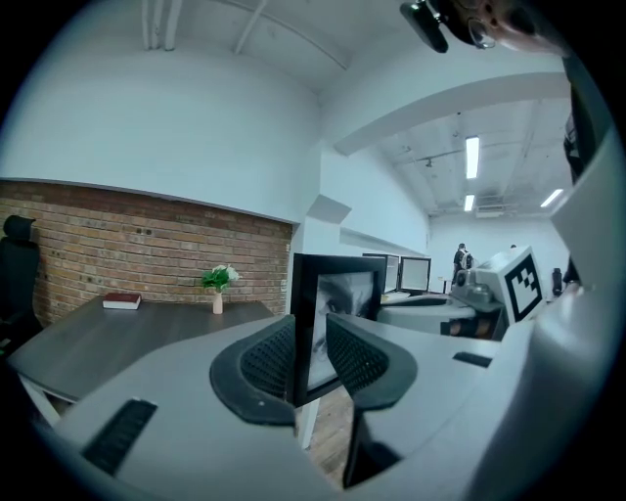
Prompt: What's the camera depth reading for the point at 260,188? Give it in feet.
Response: 3.3

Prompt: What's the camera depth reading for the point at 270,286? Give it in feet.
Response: 3.9

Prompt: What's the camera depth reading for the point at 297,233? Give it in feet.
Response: 4.1

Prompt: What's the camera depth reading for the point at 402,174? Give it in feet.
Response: 9.2

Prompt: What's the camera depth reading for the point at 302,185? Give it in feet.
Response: 3.9

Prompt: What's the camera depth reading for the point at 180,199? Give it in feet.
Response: 2.3

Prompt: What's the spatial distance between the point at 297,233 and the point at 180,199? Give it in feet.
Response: 2.9

